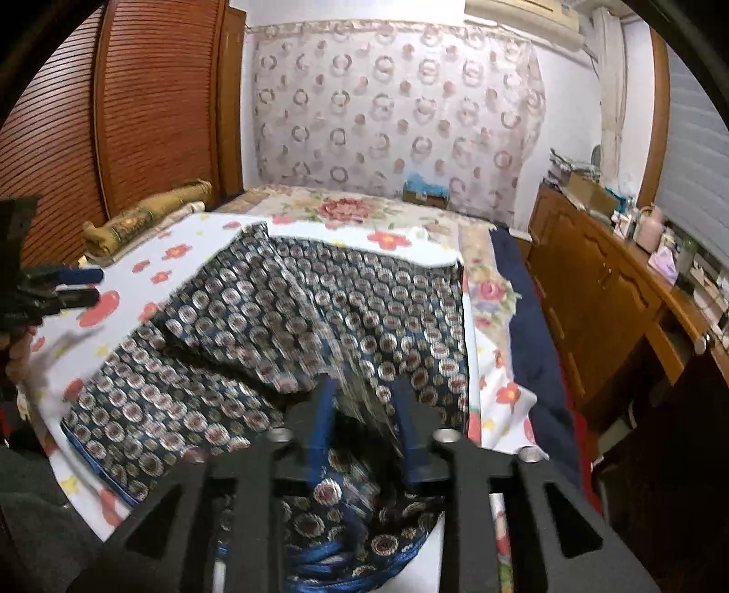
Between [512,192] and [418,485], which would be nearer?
[418,485]

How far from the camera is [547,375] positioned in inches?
20.63

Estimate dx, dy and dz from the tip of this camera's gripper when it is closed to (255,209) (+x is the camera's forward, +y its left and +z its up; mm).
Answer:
(1195, 536, 564)

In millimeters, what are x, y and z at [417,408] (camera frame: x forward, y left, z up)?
(95, -20, -33)

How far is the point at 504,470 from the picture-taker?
65 millimetres

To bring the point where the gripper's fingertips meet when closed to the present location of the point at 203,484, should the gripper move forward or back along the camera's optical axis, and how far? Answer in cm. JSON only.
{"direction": "back", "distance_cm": 7.3}

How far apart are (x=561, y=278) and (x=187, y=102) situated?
7.099ft

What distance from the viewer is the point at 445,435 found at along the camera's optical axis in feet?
0.254

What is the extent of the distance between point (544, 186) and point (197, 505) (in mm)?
2334

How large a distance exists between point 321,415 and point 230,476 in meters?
0.037

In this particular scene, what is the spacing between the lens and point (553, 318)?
138.2cm

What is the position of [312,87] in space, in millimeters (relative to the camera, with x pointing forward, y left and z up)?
(1669, 373, 1724)

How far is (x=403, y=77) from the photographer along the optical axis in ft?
4.949

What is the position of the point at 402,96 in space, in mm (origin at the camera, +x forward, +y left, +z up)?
(1608, -293, 1548)

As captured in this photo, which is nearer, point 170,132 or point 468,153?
point 170,132

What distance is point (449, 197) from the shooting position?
6.461ft

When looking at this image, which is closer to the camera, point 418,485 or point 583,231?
point 418,485

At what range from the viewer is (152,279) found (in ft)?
1.323

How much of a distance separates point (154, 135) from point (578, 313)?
2.114 meters

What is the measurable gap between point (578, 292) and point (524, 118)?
1295 mm

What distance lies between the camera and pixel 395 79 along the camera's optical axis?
1532 millimetres

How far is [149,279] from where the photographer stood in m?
0.404

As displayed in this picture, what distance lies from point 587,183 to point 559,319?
2.726ft

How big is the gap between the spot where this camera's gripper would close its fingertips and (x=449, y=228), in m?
1.361

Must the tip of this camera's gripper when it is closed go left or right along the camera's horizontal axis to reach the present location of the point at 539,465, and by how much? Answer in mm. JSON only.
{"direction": "right", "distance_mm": 49}

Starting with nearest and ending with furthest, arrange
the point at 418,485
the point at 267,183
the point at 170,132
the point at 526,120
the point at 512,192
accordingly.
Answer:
1. the point at 418,485
2. the point at 170,132
3. the point at 526,120
4. the point at 512,192
5. the point at 267,183

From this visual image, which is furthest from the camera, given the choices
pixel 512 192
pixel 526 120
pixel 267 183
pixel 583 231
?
pixel 267 183
